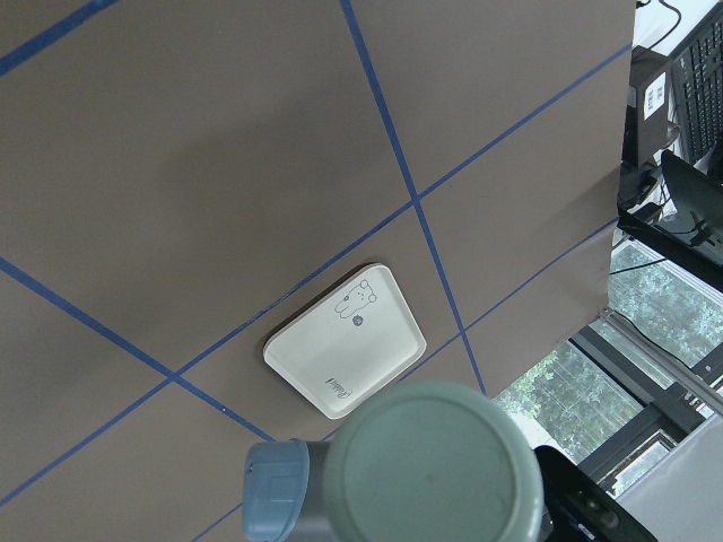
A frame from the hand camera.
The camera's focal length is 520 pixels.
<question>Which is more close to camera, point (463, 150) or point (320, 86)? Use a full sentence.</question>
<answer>Looking at point (463, 150) and point (320, 86), the camera sits closer to point (320, 86).</answer>
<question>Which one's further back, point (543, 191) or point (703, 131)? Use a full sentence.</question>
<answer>In this photo, of point (543, 191) and point (703, 131), the more distant one is point (703, 131).</answer>
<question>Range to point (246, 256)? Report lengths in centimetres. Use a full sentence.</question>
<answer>The estimated depth of point (246, 256) from the camera is 62.6 cm.</answer>
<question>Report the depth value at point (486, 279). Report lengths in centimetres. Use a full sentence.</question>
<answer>In this image, the depth of point (486, 279) is roughly 95.4 cm.</answer>
